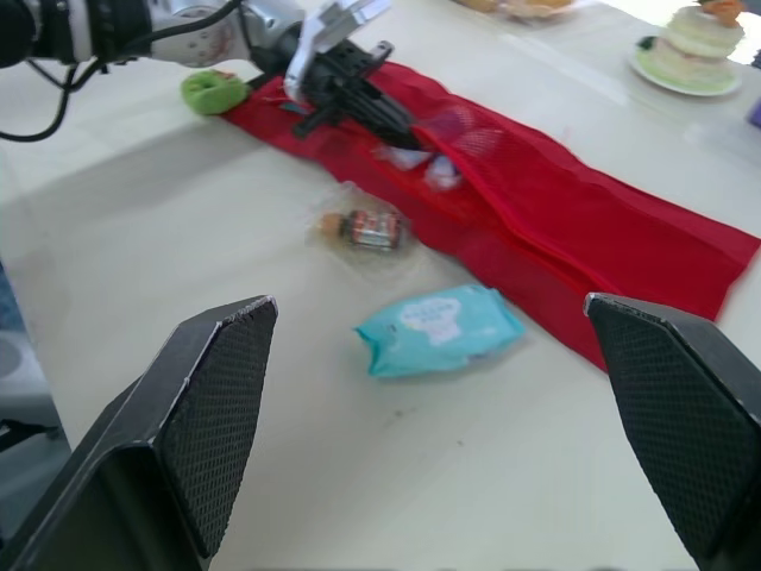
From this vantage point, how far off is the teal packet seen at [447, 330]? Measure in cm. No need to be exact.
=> 29 centimetres
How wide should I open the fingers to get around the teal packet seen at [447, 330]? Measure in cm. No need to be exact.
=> 5 centimetres
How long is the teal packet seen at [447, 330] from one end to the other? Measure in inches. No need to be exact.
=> 4 inches
